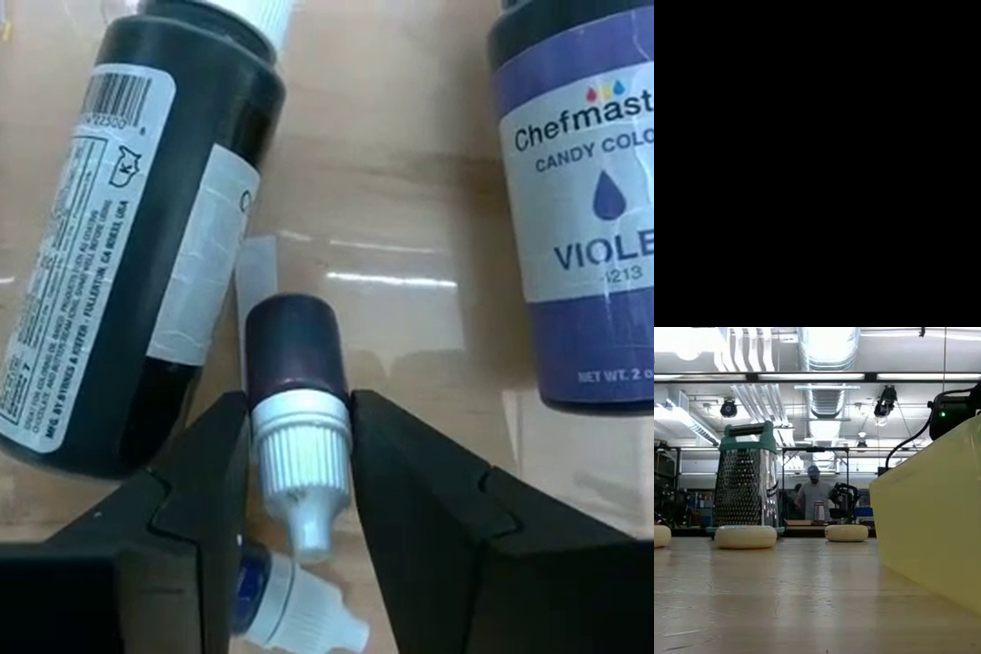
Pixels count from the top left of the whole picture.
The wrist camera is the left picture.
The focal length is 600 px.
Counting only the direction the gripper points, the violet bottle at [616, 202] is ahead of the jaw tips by 0.008 m.
